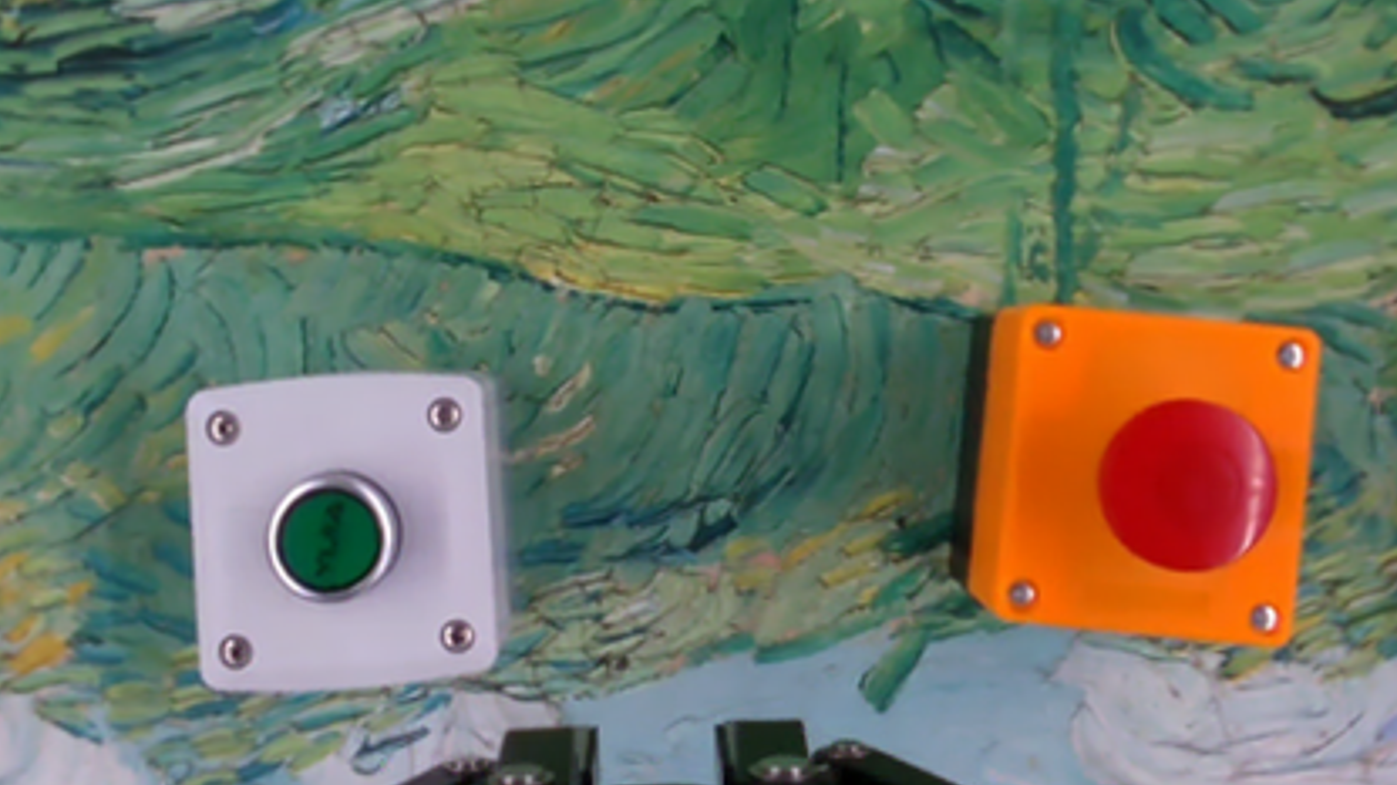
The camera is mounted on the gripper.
open gripper how much for the small red cap?

Best guess: 3.9 centimetres.

Estimate depth: the small red cap.

It's roughly 34.9 centimetres from the lens.

